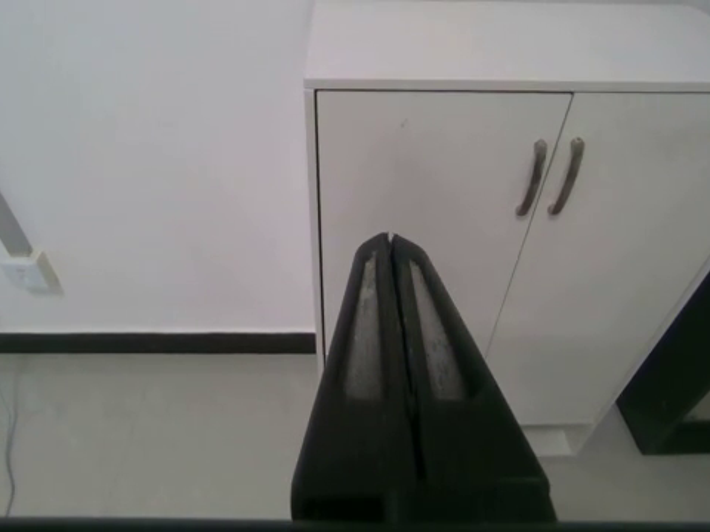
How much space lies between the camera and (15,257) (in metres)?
1.00

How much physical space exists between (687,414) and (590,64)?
767mm

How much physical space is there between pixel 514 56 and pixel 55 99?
0.72 metres

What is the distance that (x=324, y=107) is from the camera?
1.627 feet

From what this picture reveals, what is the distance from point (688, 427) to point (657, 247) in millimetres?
635

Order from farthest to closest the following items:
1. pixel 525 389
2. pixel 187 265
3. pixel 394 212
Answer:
pixel 187 265, pixel 525 389, pixel 394 212

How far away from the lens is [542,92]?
19.92 inches

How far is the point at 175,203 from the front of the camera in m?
0.95

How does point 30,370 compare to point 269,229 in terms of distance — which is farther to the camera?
point 30,370

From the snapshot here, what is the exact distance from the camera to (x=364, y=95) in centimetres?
49.1

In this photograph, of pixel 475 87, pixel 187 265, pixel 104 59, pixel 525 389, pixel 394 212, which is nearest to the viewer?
pixel 475 87

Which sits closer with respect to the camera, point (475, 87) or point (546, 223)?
point (475, 87)

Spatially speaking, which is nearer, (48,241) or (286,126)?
(286,126)

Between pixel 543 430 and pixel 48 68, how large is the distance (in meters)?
1.21

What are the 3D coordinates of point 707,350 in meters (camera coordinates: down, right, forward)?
(0.156, 0.645, 0.883)

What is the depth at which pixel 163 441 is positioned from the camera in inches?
43.04

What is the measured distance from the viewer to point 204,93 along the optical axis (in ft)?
2.63

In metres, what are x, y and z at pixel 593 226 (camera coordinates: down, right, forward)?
(-0.051, 0.312, 0.635)

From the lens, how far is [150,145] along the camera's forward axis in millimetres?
863

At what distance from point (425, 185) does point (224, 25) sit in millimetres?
422

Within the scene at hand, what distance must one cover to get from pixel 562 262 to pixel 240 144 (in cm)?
56.9

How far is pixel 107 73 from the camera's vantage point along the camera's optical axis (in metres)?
0.78

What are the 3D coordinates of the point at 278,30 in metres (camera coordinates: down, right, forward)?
(-0.360, -0.117, 0.740)
